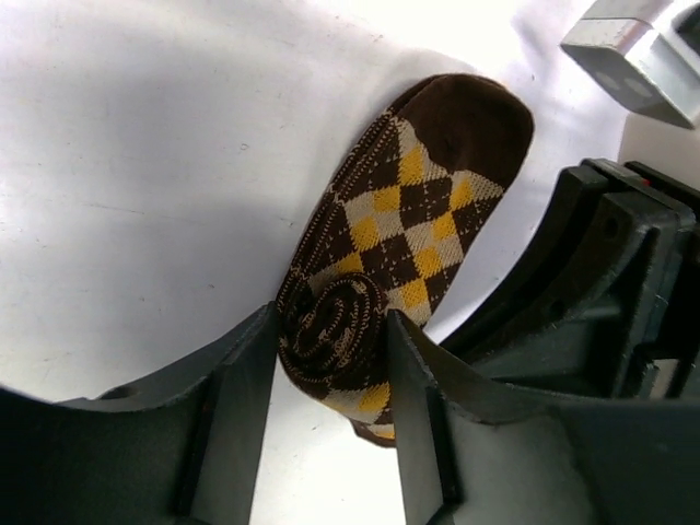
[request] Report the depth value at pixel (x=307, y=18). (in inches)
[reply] ~5.1 in
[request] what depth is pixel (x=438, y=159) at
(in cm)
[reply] ~17.3 cm
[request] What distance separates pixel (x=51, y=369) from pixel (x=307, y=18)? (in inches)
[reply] ~5.2 in
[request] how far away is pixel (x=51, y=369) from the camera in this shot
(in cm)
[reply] ~12.7 cm
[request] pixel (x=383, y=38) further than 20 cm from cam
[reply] no
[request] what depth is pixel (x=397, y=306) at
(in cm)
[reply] ~18.7 cm
